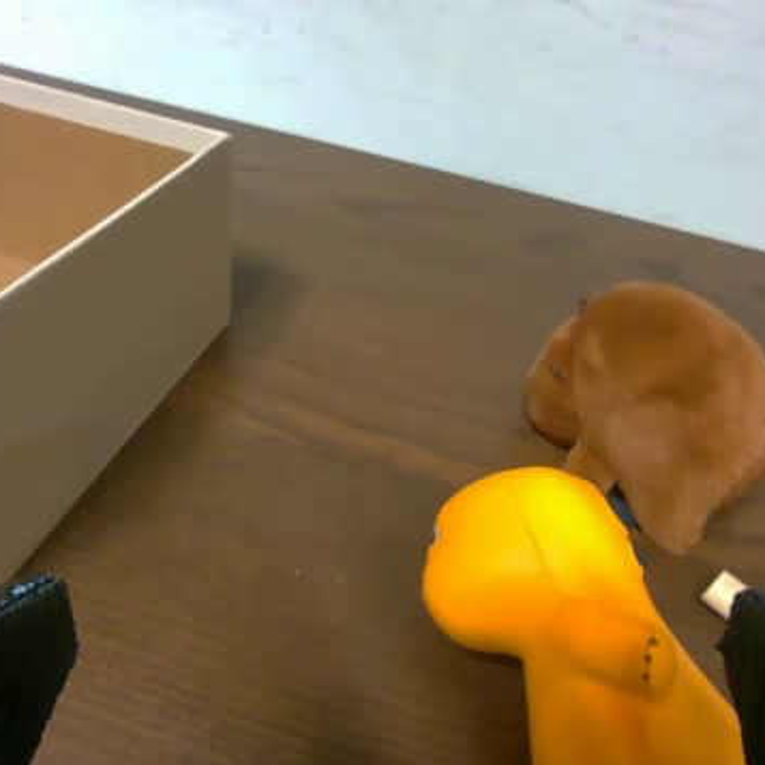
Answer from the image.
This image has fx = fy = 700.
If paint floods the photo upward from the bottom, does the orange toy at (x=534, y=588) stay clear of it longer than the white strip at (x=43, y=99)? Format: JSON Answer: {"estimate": "no"}
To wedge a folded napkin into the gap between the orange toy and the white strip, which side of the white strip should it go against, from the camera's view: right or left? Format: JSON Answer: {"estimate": "right"}
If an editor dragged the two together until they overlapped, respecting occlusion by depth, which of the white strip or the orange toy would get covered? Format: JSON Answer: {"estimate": "the white strip"}
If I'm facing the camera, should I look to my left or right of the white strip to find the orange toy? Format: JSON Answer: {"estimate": "left"}
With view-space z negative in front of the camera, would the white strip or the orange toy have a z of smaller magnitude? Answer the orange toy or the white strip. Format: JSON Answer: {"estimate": "the orange toy"}
